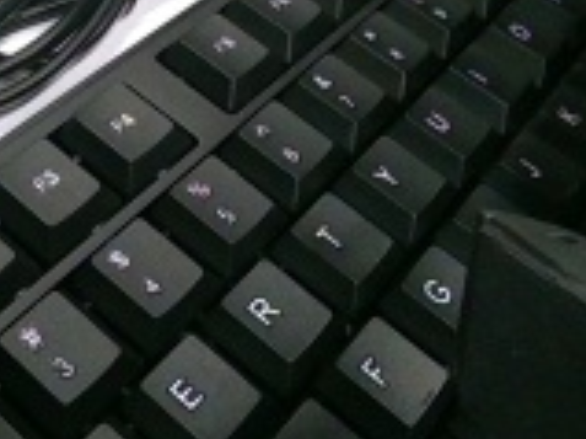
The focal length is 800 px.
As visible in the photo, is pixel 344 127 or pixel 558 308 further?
pixel 344 127

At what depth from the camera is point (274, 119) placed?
0.148 metres

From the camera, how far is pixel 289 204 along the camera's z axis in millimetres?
143

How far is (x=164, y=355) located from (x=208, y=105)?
5.2cm

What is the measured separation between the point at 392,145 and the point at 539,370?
0.073 metres

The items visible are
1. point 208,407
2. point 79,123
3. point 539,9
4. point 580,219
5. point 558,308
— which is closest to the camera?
point 558,308

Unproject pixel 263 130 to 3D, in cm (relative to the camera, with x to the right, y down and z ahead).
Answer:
(-0.6, -1.6, 14.6)

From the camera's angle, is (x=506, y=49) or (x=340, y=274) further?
(x=506, y=49)

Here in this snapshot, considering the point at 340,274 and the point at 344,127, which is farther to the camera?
the point at 344,127

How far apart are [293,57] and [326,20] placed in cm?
1.3

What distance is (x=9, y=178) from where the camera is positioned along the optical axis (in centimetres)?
12.4

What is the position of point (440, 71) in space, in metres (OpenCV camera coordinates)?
(0.030, -0.031, 0.177)

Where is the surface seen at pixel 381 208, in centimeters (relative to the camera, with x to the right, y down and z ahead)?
(1.5, -0.2, 14.7)

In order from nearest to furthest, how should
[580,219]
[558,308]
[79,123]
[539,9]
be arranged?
[558,308] → [79,123] → [580,219] → [539,9]

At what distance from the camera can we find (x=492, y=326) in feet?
0.309

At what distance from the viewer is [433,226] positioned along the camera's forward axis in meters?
0.154

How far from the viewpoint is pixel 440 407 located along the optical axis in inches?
5.09

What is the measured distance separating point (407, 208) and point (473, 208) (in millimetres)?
13

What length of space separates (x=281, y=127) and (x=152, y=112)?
0.93 inches

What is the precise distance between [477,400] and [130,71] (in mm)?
87

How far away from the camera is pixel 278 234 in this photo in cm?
14.1

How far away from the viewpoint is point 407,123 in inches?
6.23

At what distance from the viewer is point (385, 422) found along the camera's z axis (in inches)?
4.85
